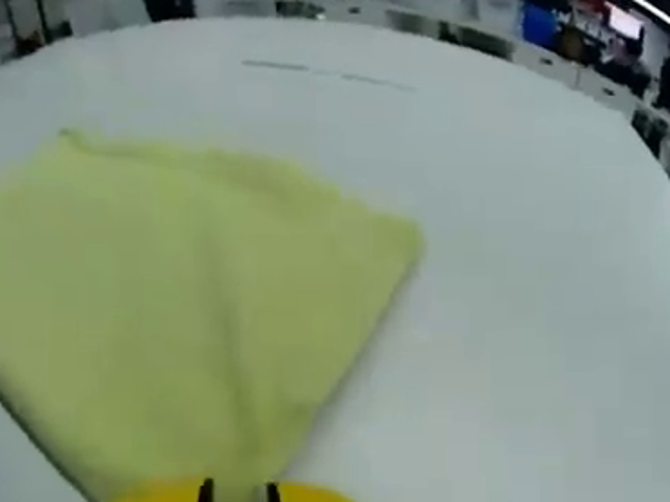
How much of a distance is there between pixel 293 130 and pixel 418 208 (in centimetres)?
14.6

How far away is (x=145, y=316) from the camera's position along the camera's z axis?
0.164m

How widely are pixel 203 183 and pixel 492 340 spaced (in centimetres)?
20.7

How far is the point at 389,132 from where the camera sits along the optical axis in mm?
350

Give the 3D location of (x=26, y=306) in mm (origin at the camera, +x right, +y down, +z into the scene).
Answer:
(-168, 25, 159)

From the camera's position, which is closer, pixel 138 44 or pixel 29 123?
pixel 29 123

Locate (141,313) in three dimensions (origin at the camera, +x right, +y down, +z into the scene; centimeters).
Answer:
(-9.2, 2.9, 16.5)

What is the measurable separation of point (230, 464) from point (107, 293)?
11.4cm

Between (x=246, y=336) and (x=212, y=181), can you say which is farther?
(x=212, y=181)

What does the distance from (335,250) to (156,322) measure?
0.102m

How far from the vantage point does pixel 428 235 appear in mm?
233

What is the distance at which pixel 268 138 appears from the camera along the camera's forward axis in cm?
32.1

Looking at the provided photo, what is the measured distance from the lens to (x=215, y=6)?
2448mm

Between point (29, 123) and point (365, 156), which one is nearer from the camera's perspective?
point (365, 156)

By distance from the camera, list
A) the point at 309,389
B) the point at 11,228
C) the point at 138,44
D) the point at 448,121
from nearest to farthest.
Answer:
the point at 309,389 < the point at 11,228 < the point at 448,121 < the point at 138,44

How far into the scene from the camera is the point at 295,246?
0.693ft

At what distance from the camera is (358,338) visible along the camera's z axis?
0.552 ft

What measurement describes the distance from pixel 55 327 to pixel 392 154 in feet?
0.905

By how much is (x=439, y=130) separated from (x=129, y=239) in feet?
1.009

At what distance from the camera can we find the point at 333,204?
0.240 m

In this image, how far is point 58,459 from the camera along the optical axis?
0.342 ft

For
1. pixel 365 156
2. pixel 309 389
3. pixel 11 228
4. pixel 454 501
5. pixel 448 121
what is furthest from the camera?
pixel 448 121

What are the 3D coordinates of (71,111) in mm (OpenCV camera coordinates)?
(-346, -215, 418)
